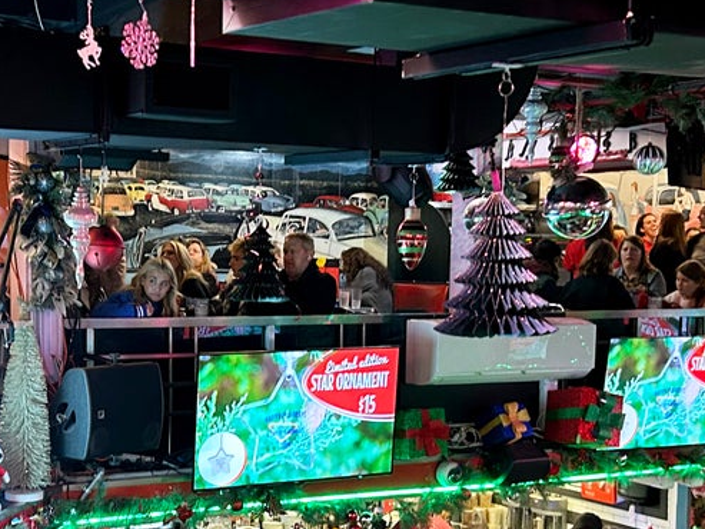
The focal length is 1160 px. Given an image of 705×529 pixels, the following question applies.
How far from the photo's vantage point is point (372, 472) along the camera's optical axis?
7960 millimetres

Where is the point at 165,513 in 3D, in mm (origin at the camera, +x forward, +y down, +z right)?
(6928, 1525, -1140)

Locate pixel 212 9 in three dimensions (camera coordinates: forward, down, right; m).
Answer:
(6.47, -1.40, -0.78)

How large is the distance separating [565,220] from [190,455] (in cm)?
266

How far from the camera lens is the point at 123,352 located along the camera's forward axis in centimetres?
698

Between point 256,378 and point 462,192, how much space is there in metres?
1.96

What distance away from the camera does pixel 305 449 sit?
24.5 feet

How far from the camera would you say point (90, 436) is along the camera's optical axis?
6.47 meters

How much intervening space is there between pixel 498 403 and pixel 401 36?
550 cm

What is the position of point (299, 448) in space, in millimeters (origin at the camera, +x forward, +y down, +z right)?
(7452, 1186, -344)

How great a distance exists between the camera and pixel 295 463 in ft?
24.5

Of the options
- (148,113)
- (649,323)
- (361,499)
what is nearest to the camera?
(148,113)

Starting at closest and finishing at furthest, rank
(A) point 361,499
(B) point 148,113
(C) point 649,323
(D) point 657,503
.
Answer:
(B) point 148,113 < (A) point 361,499 < (C) point 649,323 < (D) point 657,503

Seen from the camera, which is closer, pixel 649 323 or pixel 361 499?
pixel 361 499

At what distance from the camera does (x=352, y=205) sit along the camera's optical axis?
1074 cm

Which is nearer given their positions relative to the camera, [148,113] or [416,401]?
[148,113]

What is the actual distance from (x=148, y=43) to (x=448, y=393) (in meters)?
4.65

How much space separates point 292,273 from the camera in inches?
319

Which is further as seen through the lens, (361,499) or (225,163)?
(225,163)

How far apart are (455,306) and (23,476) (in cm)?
298

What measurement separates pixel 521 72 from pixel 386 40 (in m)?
2.52

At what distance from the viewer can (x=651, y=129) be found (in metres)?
12.1

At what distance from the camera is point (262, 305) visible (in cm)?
753
